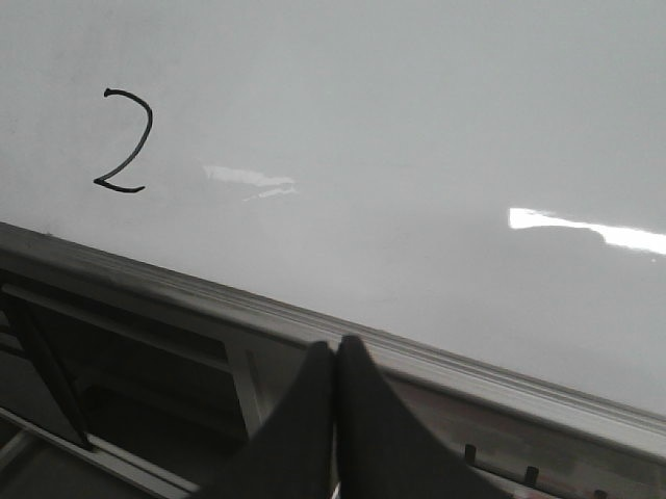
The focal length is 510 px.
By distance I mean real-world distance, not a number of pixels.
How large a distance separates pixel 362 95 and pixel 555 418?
18.2 centimetres

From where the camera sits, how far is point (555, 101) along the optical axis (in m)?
0.234

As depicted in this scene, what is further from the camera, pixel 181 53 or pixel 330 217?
pixel 181 53

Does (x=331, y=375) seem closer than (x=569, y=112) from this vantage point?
Yes

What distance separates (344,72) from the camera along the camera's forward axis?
27.5 cm

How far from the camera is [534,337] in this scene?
242mm

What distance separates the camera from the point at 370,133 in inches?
10.64

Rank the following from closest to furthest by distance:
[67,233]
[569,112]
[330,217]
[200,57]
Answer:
[569,112]
[330,217]
[200,57]
[67,233]

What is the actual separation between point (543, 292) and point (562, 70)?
0.102 m

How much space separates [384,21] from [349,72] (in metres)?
0.031

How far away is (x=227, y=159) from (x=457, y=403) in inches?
7.45

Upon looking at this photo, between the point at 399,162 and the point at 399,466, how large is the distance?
0.211 m

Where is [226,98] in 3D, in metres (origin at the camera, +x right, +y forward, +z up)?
(-0.067, 0.307, 0.085)

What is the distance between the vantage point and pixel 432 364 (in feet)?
0.850

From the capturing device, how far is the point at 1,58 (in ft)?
1.266

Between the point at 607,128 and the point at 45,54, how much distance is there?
14.41 inches

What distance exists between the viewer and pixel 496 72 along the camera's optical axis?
243mm

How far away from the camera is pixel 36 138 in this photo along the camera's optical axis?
0.373 metres

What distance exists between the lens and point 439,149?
0.839 feet

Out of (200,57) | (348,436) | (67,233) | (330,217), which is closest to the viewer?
(348,436)

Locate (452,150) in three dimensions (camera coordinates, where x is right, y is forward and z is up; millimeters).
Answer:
(57, 253, 44)

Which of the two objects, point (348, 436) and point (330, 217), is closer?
point (348, 436)

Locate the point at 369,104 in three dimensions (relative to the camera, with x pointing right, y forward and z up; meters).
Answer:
(0.017, 0.270, 0.071)
